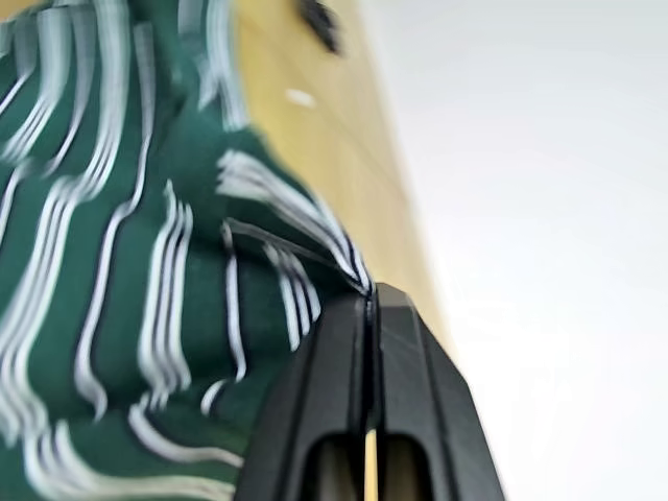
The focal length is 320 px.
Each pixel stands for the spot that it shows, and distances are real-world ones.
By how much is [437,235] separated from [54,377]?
656 mm

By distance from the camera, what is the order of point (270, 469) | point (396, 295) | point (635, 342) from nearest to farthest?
point (270, 469), point (396, 295), point (635, 342)

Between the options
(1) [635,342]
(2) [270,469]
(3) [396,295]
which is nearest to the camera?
(2) [270,469]

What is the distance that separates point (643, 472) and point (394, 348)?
567mm

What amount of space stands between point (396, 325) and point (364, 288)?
0.72 inches

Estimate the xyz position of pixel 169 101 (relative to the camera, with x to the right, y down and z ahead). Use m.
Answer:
(-0.114, -0.109, 0.209)

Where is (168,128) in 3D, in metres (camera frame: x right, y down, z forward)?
(-0.109, -0.087, 0.199)

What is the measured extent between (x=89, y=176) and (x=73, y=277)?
0.188 ft

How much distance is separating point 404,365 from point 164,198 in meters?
0.18

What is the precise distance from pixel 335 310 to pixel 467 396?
3.3cm

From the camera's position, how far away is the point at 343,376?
0.203ft

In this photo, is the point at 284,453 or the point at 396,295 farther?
the point at 396,295

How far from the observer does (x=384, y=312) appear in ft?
0.25

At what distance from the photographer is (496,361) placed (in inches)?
21.80

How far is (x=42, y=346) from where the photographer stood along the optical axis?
0.14m

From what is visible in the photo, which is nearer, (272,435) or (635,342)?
(272,435)

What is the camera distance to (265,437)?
56 millimetres

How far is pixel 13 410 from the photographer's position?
0.13 metres

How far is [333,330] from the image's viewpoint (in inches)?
2.76

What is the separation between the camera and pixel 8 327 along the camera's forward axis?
139 millimetres

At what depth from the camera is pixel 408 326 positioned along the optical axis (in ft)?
0.23

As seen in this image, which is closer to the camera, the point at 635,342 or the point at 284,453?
the point at 284,453

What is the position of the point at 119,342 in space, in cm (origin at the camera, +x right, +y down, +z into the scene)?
(-10.9, 3.7, 15.5)
